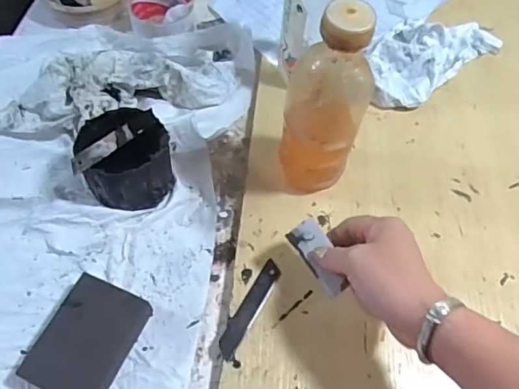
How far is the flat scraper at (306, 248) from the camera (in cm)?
43.2
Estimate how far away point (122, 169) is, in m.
0.47
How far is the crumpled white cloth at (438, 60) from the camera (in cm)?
62.0
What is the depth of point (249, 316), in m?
0.45
